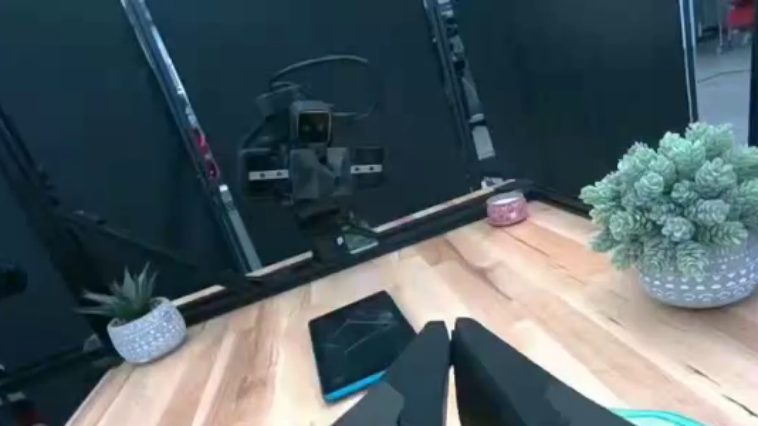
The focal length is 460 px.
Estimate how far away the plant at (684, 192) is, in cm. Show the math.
True span ≈ 9.3 cm
Opposite edges: (660, 141), (712, 248)
Span in pixels = √((712 − 660)² + (248 − 141)²) = 119 px
Distance = focal length × true span ÷ span in pixels = 460 × 9.3 ÷ 119 = 35.9 cm
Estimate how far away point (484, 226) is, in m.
0.746
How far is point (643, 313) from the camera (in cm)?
40.7
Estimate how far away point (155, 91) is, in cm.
129.3
